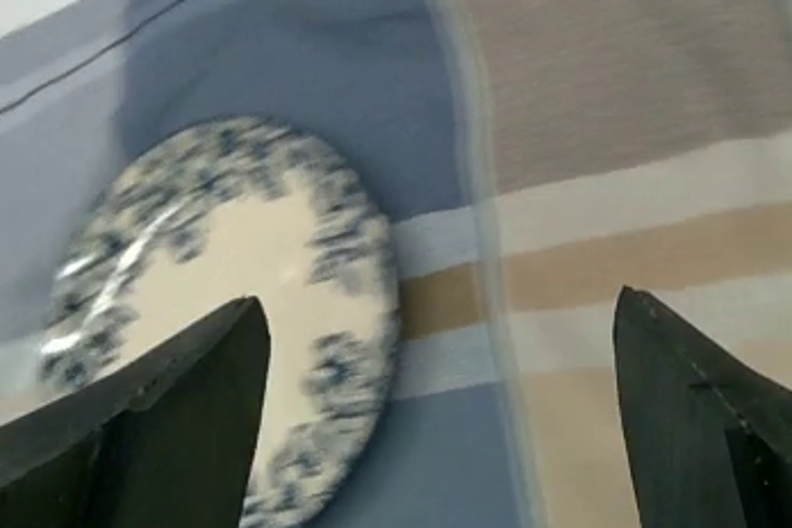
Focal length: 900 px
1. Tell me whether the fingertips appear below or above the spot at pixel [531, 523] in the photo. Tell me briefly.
In the photo, the fingertips are above the spot at pixel [531, 523].
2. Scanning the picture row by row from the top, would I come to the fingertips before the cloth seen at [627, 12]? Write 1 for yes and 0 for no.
0.
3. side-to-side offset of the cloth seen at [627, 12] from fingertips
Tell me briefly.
Should be 0.073 m to the right.
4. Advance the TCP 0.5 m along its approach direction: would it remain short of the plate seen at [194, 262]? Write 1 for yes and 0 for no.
0
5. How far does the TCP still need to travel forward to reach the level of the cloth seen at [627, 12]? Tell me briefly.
0.227 m more.
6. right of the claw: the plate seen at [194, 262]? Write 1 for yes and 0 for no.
0
